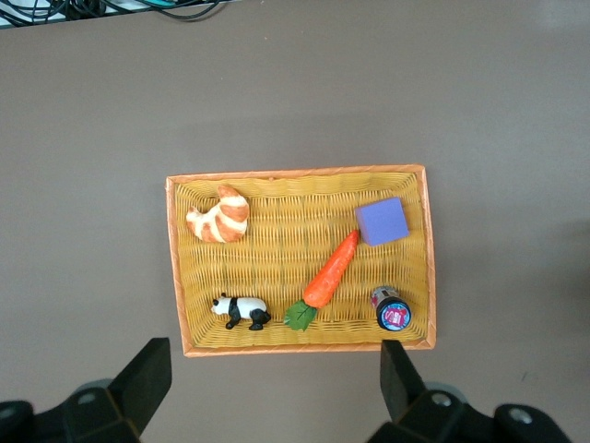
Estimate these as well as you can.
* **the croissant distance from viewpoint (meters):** 0.560
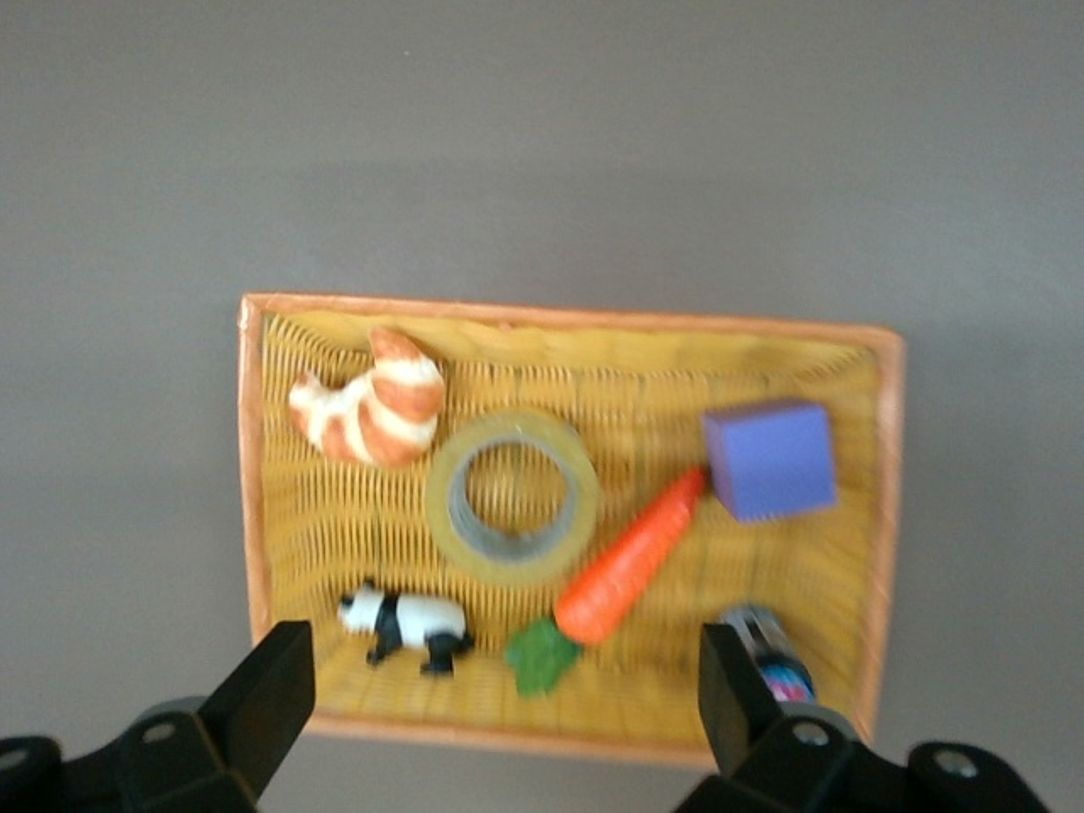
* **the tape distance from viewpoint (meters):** 0.428
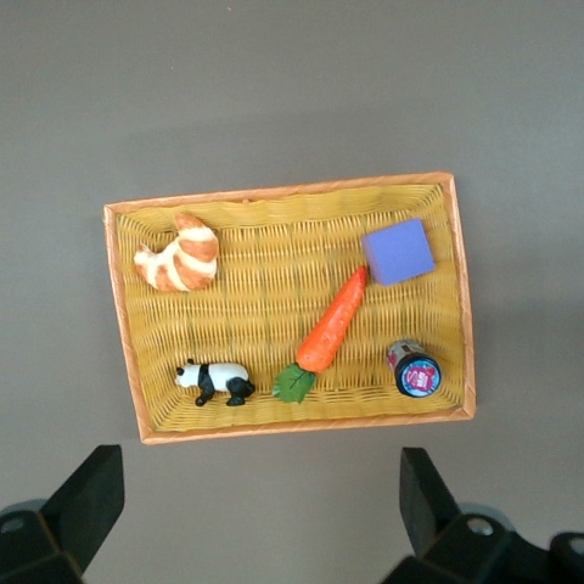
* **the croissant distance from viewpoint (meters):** 0.548
